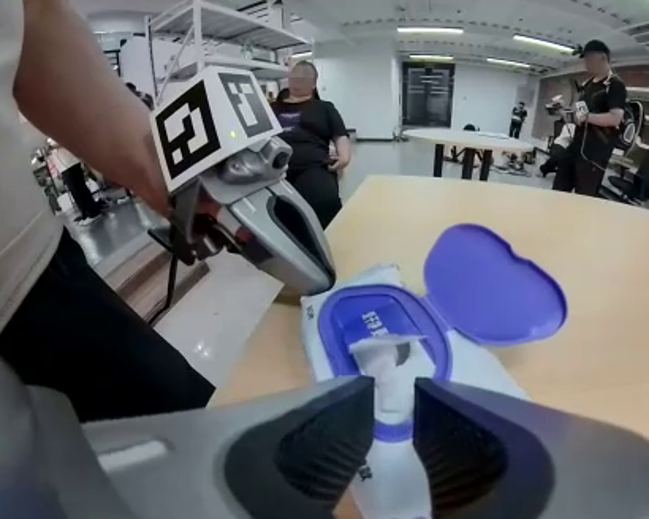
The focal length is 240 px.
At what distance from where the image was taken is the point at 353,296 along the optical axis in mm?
167

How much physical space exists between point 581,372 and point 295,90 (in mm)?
1976

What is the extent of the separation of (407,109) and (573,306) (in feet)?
20.591

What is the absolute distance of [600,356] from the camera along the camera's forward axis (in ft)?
0.363

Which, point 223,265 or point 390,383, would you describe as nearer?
point 390,383

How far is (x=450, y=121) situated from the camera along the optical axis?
15.380ft

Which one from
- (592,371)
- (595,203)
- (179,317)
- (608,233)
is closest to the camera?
(592,371)

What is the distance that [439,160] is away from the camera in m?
1.822

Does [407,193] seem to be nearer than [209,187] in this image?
No

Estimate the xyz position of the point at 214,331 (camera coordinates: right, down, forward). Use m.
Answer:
(-0.634, 0.399, 1.334)

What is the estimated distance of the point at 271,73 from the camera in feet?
7.819

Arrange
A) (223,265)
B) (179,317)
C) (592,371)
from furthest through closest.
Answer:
1. (223,265)
2. (179,317)
3. (592,371)

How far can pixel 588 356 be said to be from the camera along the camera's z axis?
117 millimetres

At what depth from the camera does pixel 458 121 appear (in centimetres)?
460.5

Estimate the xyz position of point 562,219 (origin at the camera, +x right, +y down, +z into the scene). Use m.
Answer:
(0.442, -0.080, 0.303)

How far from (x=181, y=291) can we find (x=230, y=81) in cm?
176.6

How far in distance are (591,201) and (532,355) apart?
0.575 meters

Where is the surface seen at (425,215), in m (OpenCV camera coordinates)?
(0.168, -0.076, 0.375)

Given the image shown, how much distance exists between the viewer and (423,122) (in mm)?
4979

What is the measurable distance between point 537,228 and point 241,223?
42.6 cm

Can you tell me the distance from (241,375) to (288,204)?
0.159m

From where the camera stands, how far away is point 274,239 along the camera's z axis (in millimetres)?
195
